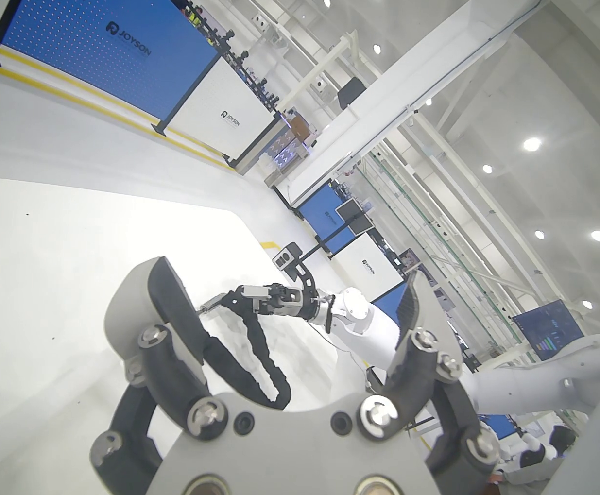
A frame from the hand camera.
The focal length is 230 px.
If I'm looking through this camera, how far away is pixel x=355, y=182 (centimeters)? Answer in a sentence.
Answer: From the lens, pixel x=355, y=182 is about 541.2cm away.
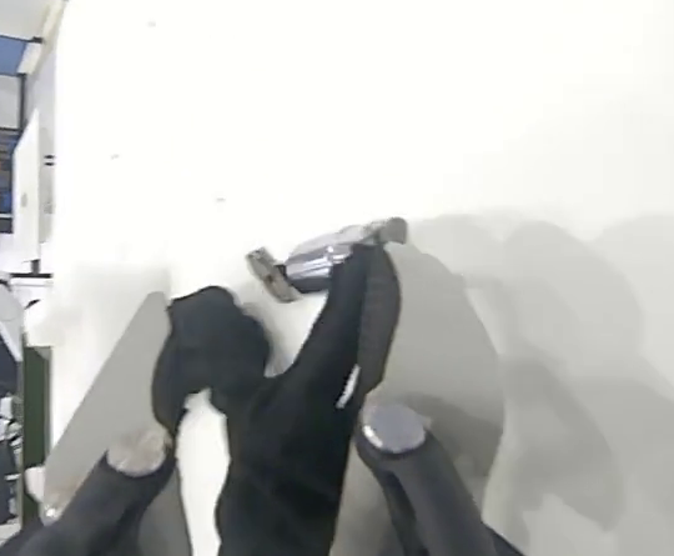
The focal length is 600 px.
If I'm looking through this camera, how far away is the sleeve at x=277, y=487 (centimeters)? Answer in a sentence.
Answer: From the lens, the sleeve at x=277, y=487 is about 11.7cm away.
